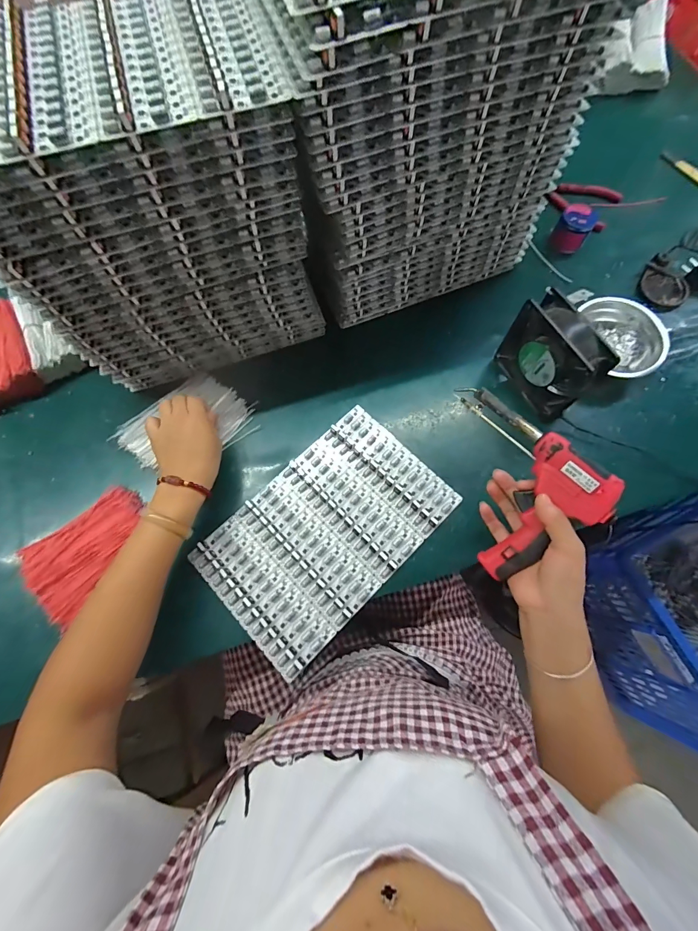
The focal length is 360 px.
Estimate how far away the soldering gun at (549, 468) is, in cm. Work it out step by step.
Edges: (498, 398), (499, 582)
Physical size ~ 19.1 cm
Size in the image = sqrt((499 - 498)**2 + (582 - 398)**2) = 184 px
Depth = focal length * physical size / size in the image = 360 * 19.1 / 184 = 37.4 cm
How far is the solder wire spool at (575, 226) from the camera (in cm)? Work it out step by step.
Edges: (586, 205), (557, 256)
Physical size ~ 9.4 cm
Size in the image = sqrt((586 - 557)**2 + (256 - 205)**2) = 59 px
Depth = focal length * physical size / size in the image = 360 * 9.4 / 59 = 57.4 cm
